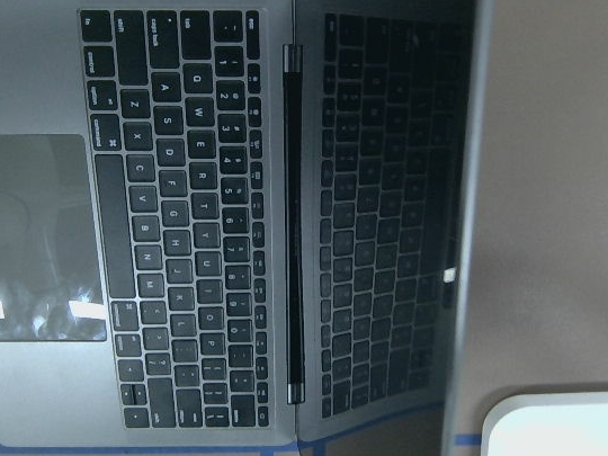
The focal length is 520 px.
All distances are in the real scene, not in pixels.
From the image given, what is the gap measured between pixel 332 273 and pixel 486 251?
99mm

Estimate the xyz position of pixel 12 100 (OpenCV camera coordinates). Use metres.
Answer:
(-0.168, -0.074, 0.303)

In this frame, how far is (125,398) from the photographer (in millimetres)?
358

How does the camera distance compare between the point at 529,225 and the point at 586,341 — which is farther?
the point at 586,341

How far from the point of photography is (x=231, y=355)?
0.349 m

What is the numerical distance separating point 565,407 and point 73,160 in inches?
14.19

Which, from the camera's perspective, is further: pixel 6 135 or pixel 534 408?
pixel 534 408

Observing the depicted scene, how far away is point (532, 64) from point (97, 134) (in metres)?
0.256

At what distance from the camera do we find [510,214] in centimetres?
32.4

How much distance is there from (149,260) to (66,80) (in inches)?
4.54

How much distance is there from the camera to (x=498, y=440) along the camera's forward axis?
1.198 feet

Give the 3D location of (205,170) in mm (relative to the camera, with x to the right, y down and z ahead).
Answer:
(-59, -34, 314)

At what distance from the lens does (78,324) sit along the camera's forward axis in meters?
0.340

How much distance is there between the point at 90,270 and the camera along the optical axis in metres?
0.329

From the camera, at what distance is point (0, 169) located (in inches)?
12.10

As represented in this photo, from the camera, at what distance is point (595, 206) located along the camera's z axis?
1.061 feet

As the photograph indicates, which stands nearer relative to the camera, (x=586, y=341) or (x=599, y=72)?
(x=599, y=72)

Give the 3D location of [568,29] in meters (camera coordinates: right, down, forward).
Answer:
(0.150, -0.113, 0.294)

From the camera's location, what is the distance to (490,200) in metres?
0.322

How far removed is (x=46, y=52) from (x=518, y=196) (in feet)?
0.953

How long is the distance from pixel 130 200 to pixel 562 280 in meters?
0.279
